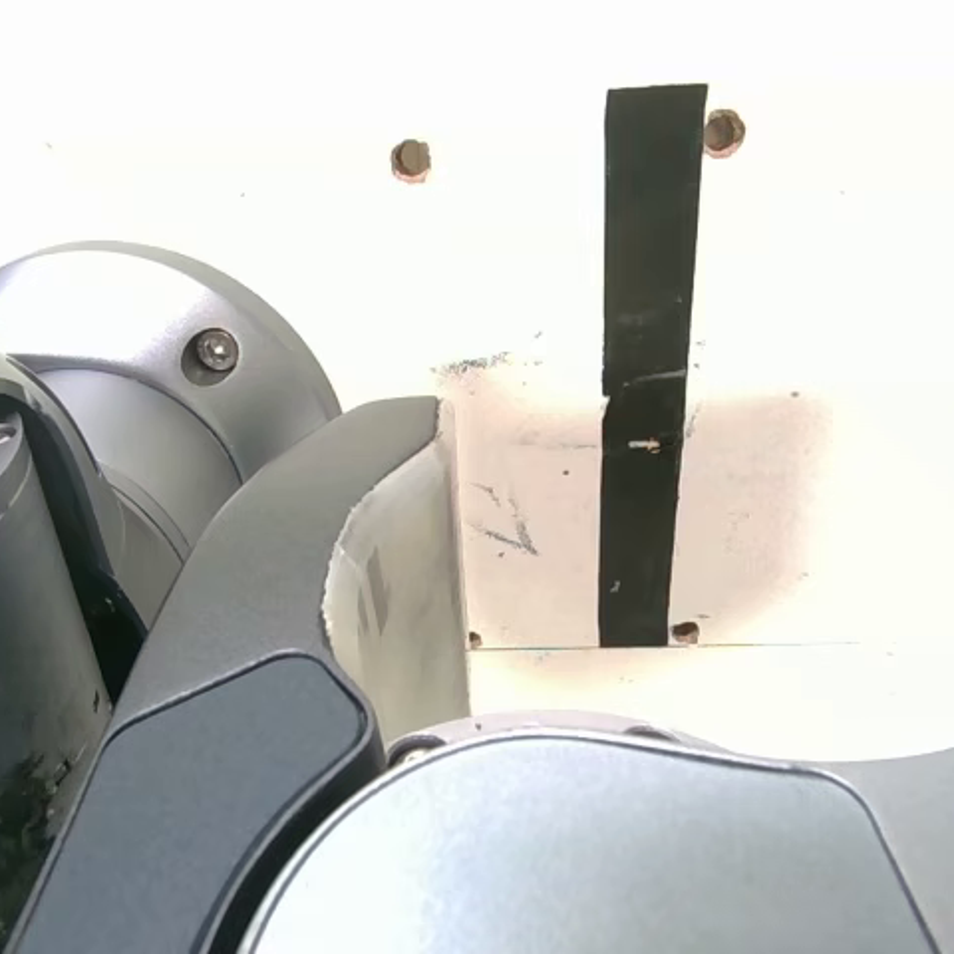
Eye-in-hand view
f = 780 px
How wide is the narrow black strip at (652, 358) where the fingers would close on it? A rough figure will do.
Something like 2 cm.

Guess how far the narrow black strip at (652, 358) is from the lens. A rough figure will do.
I'd say 18 cm.

